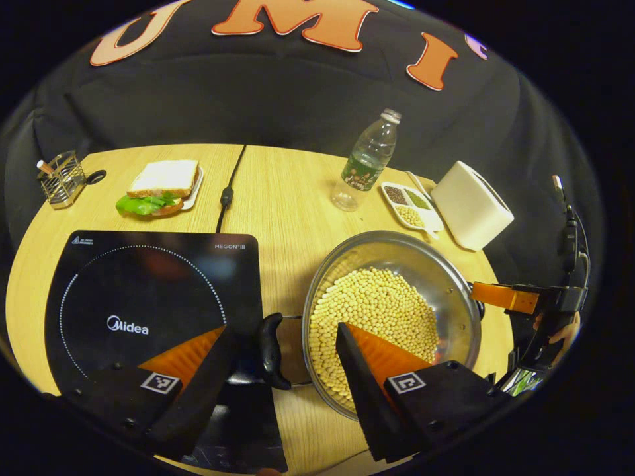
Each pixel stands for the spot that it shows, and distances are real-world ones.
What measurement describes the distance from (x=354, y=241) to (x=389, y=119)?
0.230 m

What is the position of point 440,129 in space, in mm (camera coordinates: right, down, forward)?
(477, -444, 589)

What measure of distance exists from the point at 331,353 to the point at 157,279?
0.205 meters

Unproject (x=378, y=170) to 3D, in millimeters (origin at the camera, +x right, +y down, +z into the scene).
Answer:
(108, -129, 338)

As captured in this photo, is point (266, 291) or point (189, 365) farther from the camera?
point (266, 291)

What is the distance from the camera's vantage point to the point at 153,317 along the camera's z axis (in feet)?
0.454

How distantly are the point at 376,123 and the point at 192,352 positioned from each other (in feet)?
1.278

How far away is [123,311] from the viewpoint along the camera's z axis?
12.6cm

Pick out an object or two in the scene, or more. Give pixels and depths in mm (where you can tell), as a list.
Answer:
- water bottle [366, 162]
- wire holder [59, 178]
- steel pot [446, 281]: 278 mm
- white toaster [472, 205]
- plate [190, 202]: 290 mm
- black induction cooktop [151, 291]: 154 mm

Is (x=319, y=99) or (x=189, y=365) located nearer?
(x=189, y=365)

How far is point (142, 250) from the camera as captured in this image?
175 mm

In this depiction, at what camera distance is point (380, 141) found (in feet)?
0.977

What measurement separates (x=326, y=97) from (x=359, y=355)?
2.000ft

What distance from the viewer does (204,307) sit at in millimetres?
166

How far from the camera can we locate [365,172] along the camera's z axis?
338mm

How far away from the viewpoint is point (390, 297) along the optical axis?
10.94 inches

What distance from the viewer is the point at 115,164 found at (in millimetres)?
307

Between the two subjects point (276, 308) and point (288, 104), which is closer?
point (276, 308)
